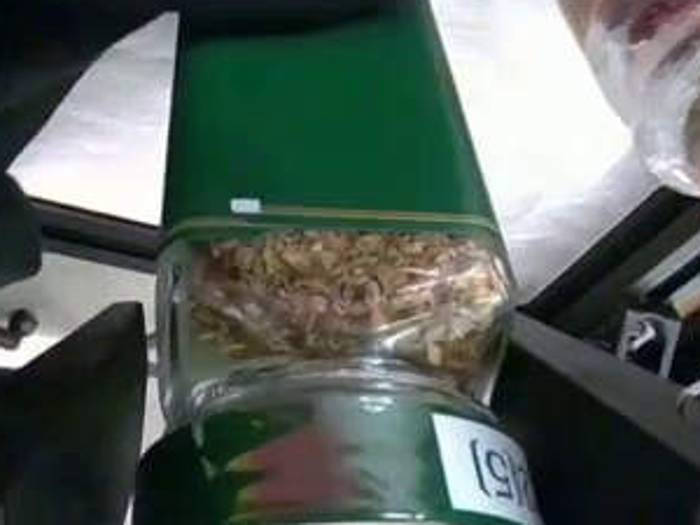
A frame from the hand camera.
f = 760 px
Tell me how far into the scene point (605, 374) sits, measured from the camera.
About 0.086 meters

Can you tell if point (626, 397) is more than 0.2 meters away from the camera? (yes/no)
No

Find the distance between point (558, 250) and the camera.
About 0.224 meters

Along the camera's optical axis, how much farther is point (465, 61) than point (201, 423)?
About 0.087 meters

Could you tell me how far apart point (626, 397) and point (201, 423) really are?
About 0.042 meters

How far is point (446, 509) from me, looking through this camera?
About 0.073 meters

